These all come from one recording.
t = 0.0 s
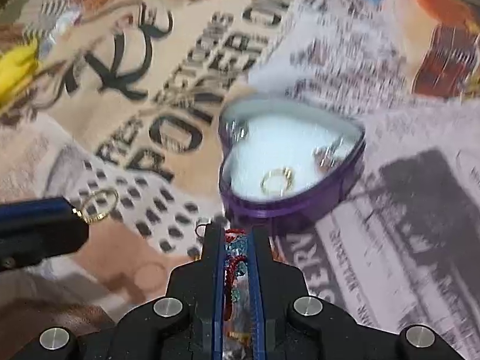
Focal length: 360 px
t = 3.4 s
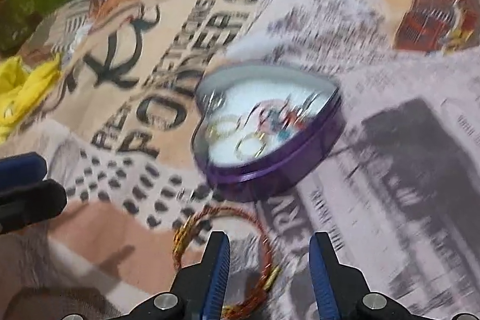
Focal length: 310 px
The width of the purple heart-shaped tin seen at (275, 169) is 3.4 inches.
